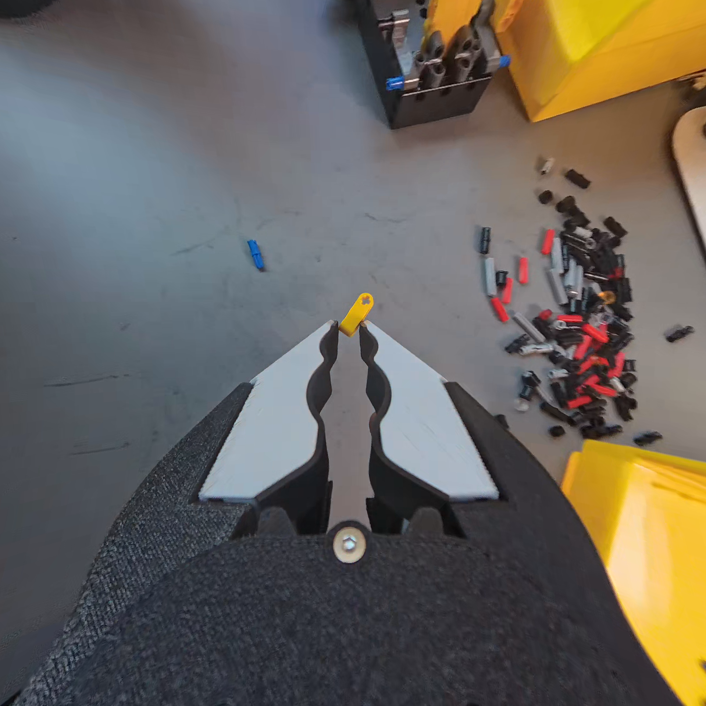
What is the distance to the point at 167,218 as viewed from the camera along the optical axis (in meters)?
0.169

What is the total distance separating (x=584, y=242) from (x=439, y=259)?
9.7cm

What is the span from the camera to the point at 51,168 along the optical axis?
163mm

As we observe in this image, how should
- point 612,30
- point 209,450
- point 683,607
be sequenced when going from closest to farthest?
point 209,450 → point 612,30 → point 683,607

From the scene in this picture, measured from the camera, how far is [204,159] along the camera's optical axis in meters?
0.173

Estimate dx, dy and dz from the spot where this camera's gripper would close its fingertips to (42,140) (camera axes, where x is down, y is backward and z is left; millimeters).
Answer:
(-102, -10, 171)

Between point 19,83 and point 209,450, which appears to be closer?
point 209,450

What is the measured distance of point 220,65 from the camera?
0.581 feet

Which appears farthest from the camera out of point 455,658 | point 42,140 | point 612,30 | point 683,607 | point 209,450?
point 683,607

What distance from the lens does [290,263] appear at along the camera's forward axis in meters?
0.175

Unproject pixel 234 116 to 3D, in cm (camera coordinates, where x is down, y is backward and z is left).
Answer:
(-14.1, -17.6, 7.1)

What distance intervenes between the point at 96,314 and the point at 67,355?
1.02 inches

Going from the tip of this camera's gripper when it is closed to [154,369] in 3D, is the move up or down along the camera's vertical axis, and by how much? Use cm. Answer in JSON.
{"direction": "down", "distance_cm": 2.3}

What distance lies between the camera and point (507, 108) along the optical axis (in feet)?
0.648

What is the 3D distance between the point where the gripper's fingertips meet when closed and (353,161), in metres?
0.108

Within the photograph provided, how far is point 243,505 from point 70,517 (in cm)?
16.4

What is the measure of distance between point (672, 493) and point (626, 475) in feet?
0.336

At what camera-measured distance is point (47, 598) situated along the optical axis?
0.150 metres

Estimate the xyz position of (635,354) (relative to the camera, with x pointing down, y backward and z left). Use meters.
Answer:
(0.001, -0.197, -0.188)

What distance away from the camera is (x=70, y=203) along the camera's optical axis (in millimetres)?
163

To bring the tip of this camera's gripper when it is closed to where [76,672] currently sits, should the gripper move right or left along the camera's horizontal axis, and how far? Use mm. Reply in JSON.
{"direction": "left", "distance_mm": 38}

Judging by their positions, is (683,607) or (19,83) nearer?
(19,83)

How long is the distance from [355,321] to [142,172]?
15.0 centimetres

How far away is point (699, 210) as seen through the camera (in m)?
0.203

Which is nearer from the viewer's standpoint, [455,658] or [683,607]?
[455,658]

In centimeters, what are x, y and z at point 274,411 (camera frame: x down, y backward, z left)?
(1.7, -8.4, 2.2)

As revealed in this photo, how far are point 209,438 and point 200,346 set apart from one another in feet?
0.349
